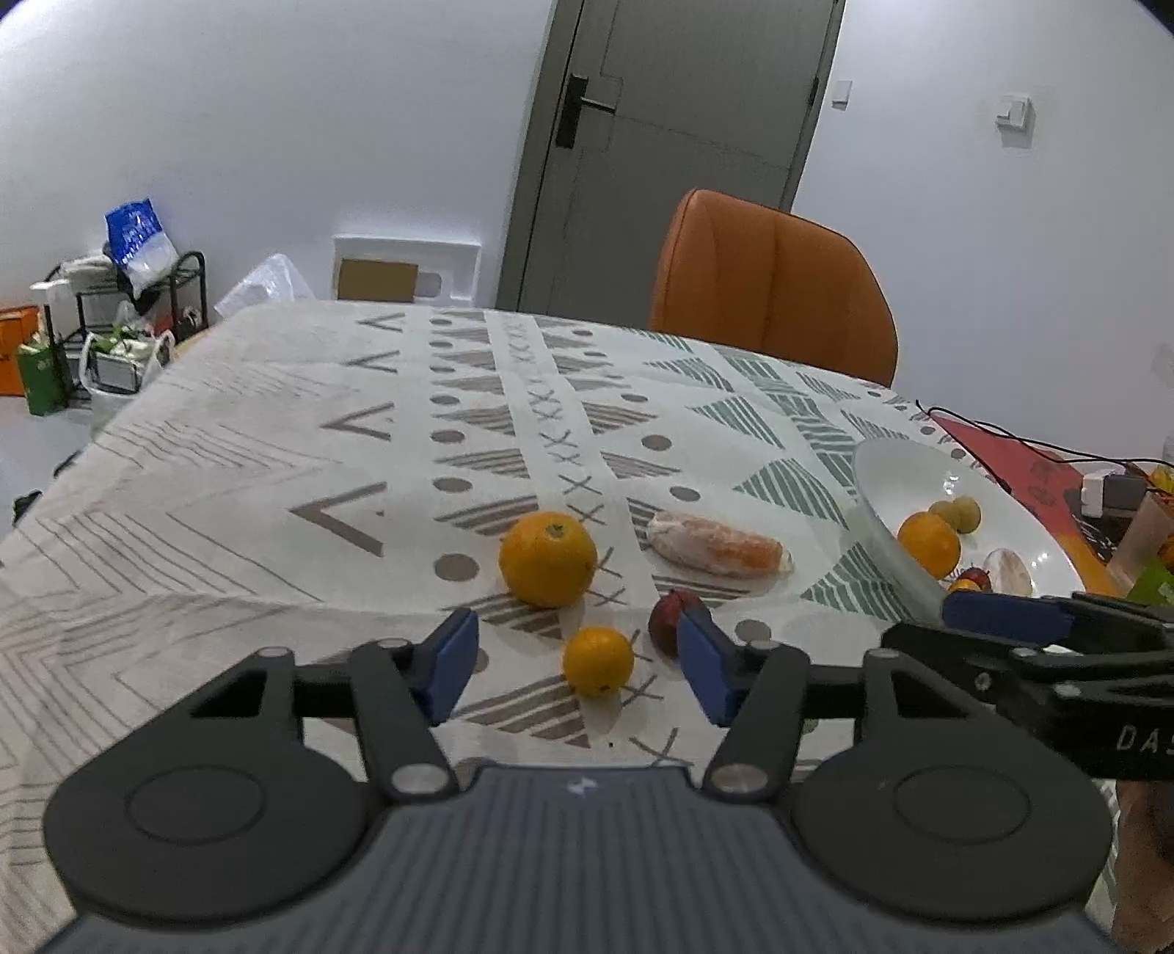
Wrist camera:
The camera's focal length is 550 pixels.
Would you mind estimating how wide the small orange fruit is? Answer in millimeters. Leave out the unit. 26
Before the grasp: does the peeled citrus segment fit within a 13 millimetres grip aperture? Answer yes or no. no
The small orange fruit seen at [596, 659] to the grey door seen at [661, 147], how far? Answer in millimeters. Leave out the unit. 1685
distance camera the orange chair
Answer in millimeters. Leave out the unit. 789
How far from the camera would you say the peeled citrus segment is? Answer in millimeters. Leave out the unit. 246
